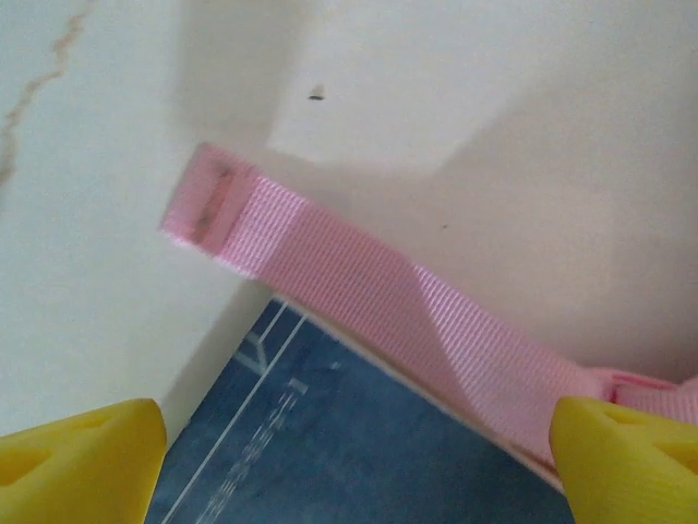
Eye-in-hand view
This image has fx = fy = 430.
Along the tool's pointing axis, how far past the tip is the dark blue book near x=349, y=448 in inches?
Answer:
about 0.2 inches
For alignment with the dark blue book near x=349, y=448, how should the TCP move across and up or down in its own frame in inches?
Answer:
0.1 inches left, 0.6 inches down
